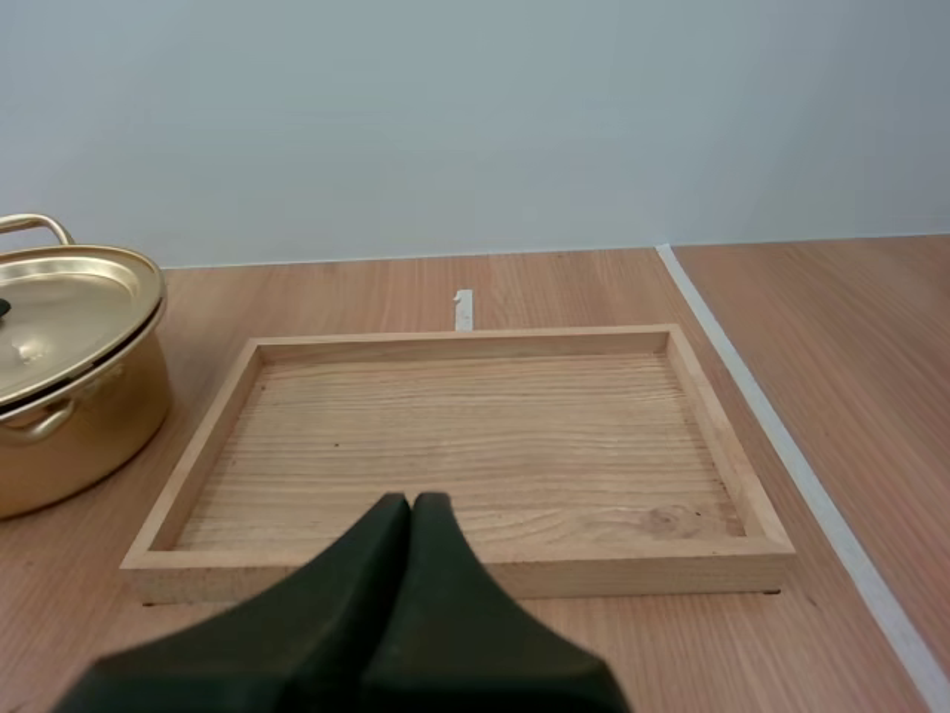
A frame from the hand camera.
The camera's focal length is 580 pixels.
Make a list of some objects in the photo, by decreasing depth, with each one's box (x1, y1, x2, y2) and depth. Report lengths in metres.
1. wooden tray: [123, 325, 794, 603]; 0.282 m
2. gold metal pot: [0, 215, 171, 517]; 0.252 m

